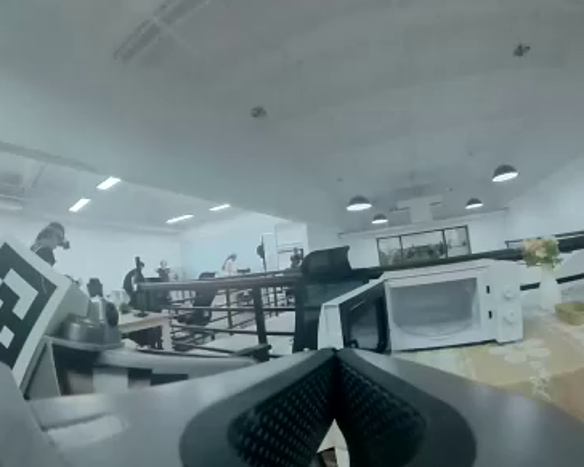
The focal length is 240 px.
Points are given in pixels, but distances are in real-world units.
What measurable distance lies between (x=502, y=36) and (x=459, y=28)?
0.537 meters

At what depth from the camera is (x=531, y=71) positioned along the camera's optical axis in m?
1.791

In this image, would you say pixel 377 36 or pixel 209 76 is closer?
pixel 377 36

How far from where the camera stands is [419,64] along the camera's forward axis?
223.3 cm

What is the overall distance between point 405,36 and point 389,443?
10.137 feet

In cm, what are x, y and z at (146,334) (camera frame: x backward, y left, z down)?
(-198.6, 131.0, 87.9)

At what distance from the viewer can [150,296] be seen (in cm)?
250.2

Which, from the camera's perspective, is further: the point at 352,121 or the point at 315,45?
the point at 352,121

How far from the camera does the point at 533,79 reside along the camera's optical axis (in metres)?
1.877

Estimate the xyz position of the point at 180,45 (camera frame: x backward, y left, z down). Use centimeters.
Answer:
(-207.0, 120.2, -186.9)

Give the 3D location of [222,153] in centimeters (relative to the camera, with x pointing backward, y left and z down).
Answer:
(-338.4, 100.7, -112.5)

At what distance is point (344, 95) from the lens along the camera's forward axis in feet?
9.019

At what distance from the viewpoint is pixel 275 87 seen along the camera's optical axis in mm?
2660

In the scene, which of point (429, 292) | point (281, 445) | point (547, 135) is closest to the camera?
point (281, 445)

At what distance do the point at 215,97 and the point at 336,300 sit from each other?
2.995 metres

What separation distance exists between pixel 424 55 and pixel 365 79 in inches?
29.59

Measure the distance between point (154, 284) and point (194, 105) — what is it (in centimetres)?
207.2

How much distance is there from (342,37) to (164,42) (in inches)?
71.21

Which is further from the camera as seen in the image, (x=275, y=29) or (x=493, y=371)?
(x=275, y=29)

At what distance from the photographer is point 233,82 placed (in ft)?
8.343

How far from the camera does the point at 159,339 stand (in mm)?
2024

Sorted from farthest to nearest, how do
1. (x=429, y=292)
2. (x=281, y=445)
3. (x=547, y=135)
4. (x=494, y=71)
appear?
(x=547, y=135) → (x=494, y=71) → (x=429, y=292) → (x=281, y=445)

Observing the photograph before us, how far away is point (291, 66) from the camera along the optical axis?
2.420 metres
